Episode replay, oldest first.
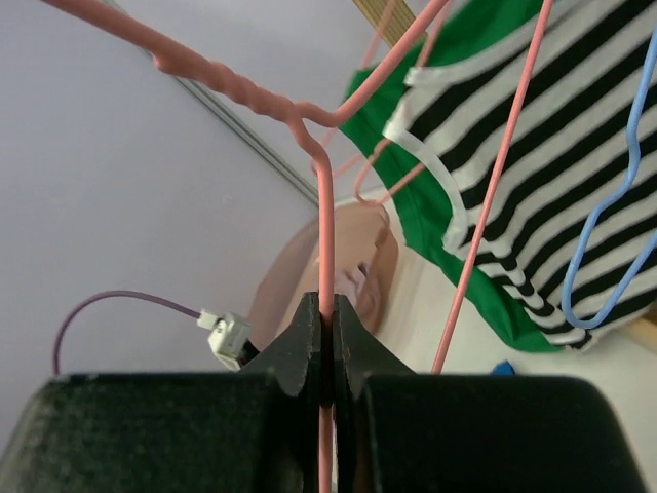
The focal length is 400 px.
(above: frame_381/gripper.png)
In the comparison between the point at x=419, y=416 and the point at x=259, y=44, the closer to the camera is the point at x=419, y=416.
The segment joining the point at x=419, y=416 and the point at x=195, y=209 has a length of 101.9 centimeters.
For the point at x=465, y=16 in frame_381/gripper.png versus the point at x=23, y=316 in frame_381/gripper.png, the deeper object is the point at x=23, y=316 in frame_381/gripper.png.
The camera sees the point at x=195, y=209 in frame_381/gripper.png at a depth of 98.4 centimeters.
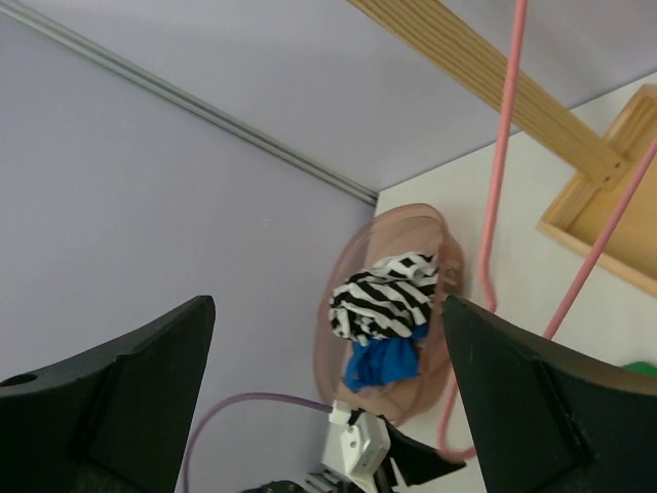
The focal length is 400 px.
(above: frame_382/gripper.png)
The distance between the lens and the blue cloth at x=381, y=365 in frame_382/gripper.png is 75.0 centimeters.
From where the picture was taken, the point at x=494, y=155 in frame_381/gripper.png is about 33.6 centimeters away.
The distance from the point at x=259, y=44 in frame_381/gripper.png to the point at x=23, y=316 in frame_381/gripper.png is 70.1 centimeters.
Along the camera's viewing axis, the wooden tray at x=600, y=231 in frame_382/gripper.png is 57.0 centimeters out.
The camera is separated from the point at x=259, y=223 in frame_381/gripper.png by 110.5 centimeters.
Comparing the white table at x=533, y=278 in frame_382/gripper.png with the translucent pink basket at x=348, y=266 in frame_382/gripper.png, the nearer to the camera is the white table.
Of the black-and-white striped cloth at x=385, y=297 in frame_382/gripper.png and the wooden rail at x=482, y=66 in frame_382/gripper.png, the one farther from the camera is the black-and-white striped cloth.
